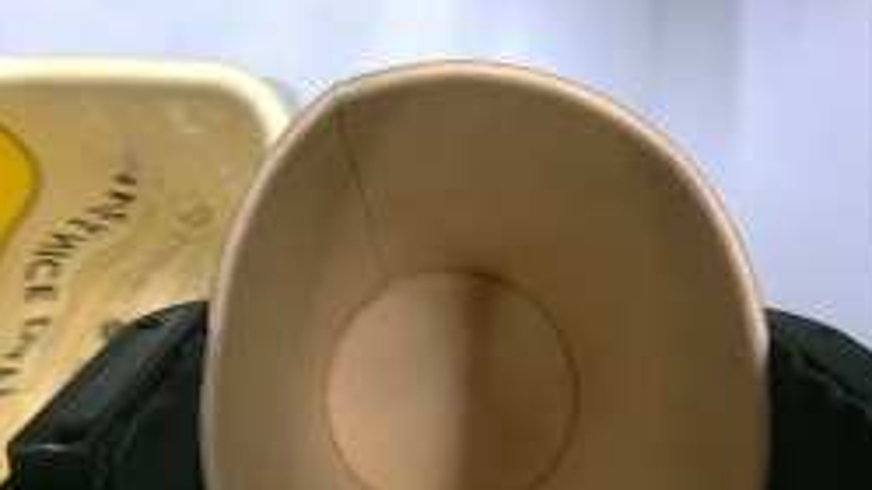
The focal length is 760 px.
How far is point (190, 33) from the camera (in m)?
0.37
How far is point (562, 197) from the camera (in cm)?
10.4
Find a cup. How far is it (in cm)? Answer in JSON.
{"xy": [481, 400], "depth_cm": 15.4}
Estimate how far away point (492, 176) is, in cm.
10.5
